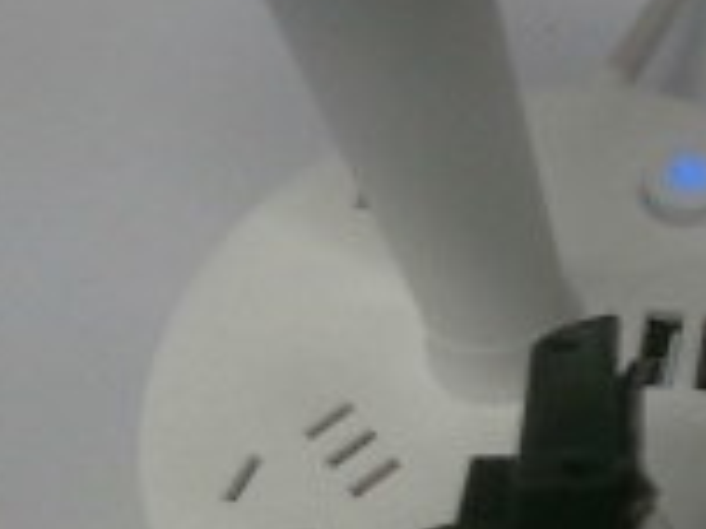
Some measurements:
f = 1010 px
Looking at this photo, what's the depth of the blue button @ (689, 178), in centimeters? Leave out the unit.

15.6

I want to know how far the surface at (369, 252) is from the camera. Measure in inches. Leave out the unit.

6.7

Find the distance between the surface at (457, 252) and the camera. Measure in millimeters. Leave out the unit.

125

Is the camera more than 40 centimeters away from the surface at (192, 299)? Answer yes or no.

no

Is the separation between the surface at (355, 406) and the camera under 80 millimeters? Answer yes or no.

no

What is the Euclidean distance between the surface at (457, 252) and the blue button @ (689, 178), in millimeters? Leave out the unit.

53

